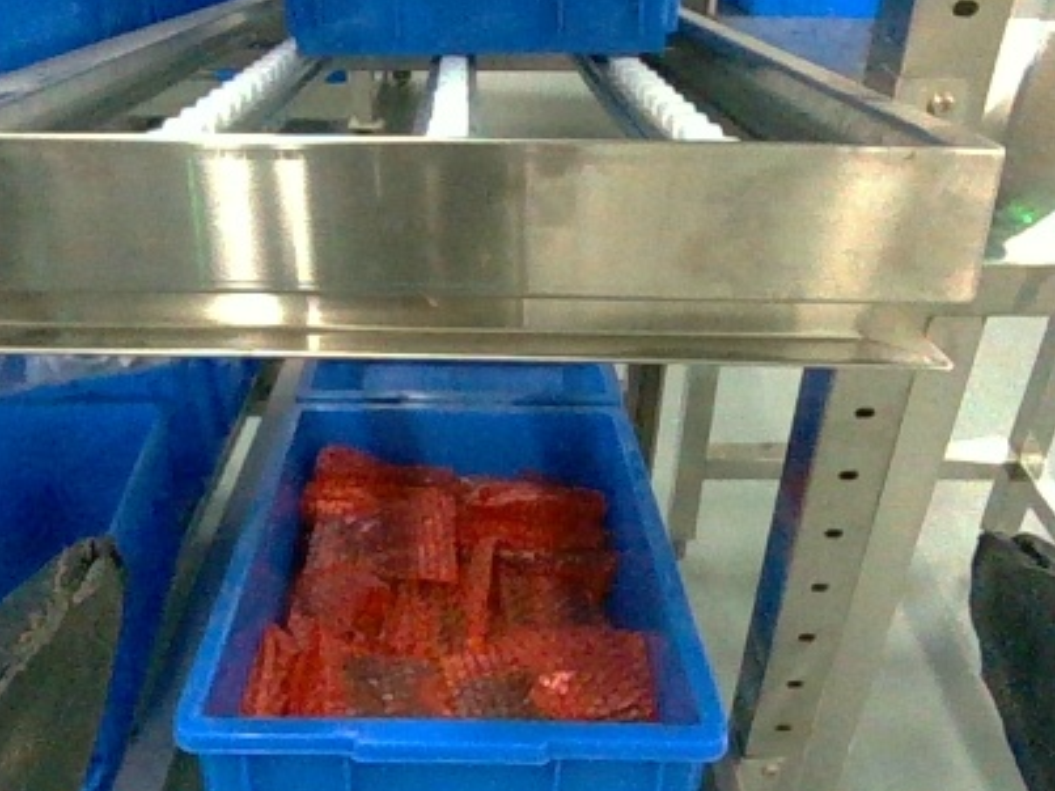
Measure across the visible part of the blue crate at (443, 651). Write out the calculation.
Real span ≈ 35.4 cm
Edge pixels: (203, 649), (703, 655)
Span in pixels = √((703 - 203)² + (655 - 649)²) = 500 px
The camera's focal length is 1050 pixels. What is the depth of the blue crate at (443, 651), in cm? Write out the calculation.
Distance from the camera = focal length × real span / span in pixels = 1050 × 35.4 / 500 = 74.3 cm
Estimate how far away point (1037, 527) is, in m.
1.562
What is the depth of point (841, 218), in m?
0.445
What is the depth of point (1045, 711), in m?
0.089
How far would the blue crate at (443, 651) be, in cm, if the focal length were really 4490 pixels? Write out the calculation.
Distance from the camera = focal length × real span / span in pixels = 4490 × 35.4 / 500 = 317.9 cm
